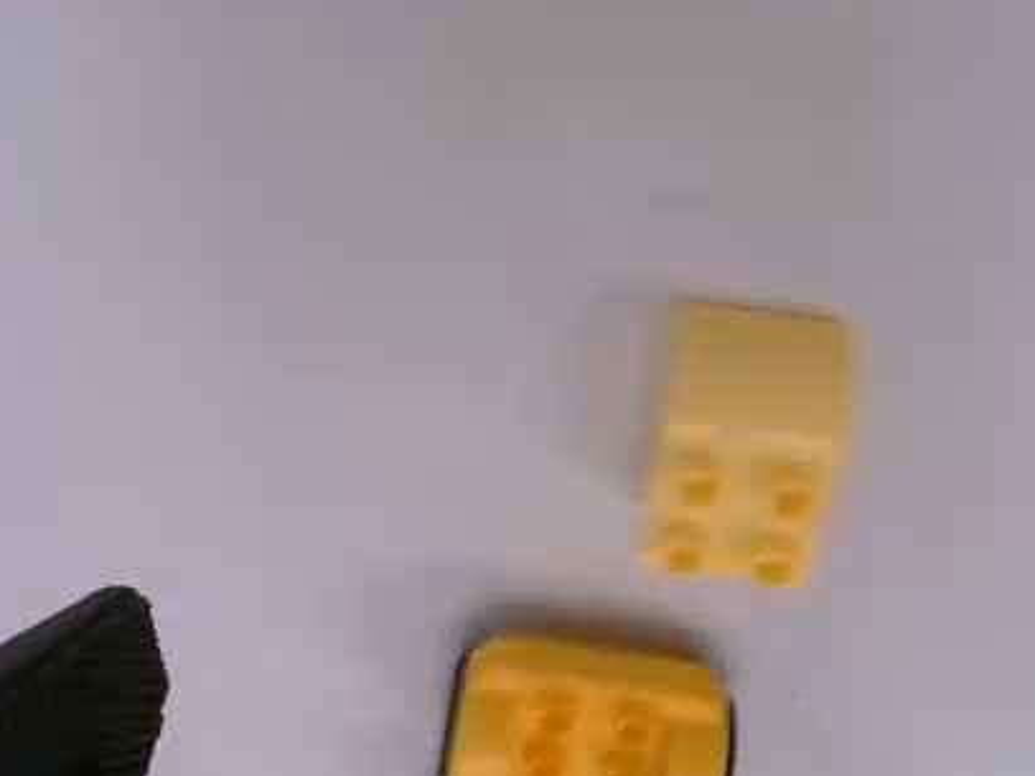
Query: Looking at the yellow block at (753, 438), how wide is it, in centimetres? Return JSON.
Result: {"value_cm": 3.2}
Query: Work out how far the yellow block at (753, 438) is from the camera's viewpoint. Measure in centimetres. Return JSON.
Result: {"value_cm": 16.7}
